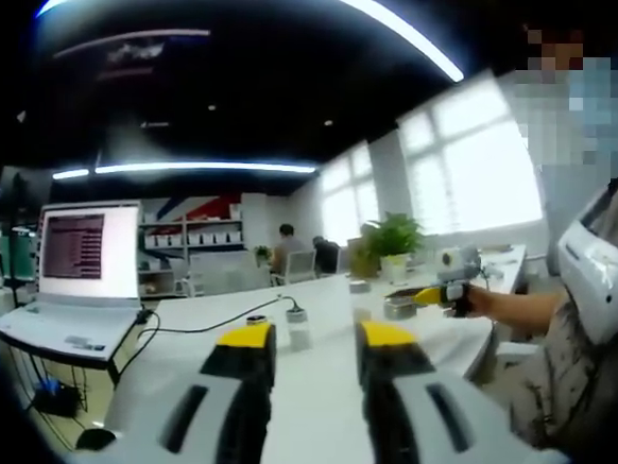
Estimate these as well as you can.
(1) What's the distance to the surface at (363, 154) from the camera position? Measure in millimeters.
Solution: approx. 3598 millimeters
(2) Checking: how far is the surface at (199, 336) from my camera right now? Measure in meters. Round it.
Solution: approx. 0.53 meters
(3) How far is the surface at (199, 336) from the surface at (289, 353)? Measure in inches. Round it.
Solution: approx. 11 inches
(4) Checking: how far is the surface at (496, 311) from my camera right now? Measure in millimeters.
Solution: approx. 280 millimeters
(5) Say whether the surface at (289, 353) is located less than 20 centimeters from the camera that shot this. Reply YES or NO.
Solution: NO
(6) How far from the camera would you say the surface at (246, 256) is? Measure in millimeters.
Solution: approx. 1676 millimeters
